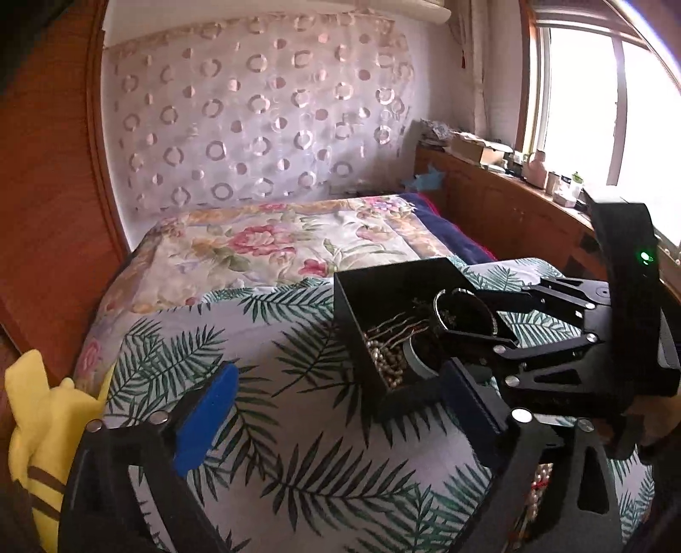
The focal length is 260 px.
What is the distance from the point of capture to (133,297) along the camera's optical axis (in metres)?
0.610

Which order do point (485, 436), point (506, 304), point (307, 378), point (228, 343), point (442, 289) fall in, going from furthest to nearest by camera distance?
point (442, 289)
point (228, 343)
point (307, 378)
point (506, 304)
point (485, 436)

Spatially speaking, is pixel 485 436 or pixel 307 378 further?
pixel 307 378

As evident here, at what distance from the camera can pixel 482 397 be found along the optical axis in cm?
7.6

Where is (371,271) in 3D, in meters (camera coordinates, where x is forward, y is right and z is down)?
(0.247, 0.030, -0.017)

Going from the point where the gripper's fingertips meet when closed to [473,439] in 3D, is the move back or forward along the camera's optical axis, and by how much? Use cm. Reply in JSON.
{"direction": "back", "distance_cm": 5.8}

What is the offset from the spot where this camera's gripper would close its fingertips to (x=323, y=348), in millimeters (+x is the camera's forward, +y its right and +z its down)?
(112, -16, 21)

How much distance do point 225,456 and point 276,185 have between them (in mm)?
1960

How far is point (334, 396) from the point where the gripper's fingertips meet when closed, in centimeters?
9.2

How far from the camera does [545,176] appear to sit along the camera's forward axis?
111.6 cm

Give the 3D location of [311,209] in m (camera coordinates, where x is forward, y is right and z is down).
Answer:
(1.239, -0.141, -0.395)

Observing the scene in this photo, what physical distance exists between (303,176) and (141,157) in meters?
1.297

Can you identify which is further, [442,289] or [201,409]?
[442,289]

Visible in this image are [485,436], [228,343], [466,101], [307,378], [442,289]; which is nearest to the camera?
[485,436]

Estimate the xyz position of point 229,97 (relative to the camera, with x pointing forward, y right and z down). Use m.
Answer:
(1.316, -0.760, -1.317)

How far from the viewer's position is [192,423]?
0.068 m

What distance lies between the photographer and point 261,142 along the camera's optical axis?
160.4cm

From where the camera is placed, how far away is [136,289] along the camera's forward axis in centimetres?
64.2

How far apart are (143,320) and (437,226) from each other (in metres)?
1.168

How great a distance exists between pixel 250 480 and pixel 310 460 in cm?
4.8

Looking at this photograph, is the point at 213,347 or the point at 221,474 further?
the point at 213,347

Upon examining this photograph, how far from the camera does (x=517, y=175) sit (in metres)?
1.332

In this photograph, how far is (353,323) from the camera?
0.197 m

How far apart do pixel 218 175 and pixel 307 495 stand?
78.54 inches

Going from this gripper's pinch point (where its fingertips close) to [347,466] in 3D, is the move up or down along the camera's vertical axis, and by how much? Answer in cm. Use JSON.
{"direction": "down", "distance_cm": 9.3}

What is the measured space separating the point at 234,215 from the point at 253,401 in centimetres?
115.3

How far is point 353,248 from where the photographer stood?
0.953 m
